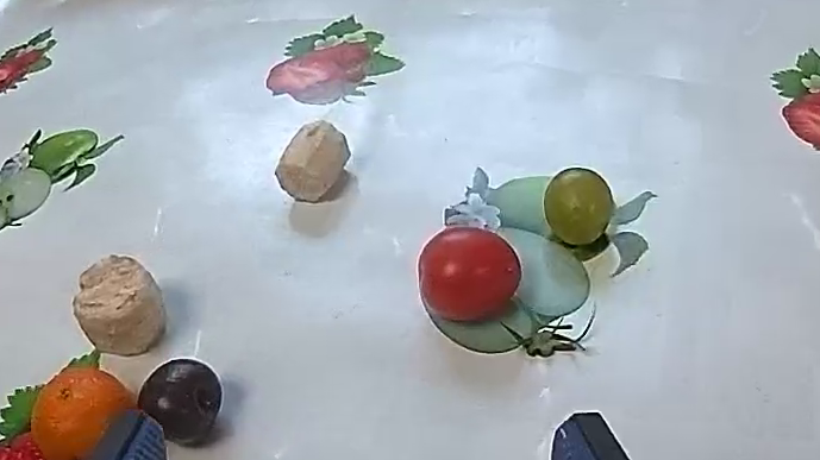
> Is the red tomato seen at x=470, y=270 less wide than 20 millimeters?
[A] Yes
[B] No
[B]
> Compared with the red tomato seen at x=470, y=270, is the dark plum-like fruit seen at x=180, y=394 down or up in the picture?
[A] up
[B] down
[B]
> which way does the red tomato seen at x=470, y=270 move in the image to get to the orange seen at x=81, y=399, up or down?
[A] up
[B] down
[B]
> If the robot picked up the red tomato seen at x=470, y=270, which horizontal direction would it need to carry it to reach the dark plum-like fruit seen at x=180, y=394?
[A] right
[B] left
[B]
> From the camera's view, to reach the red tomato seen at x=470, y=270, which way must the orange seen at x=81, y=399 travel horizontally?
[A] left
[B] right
[B]
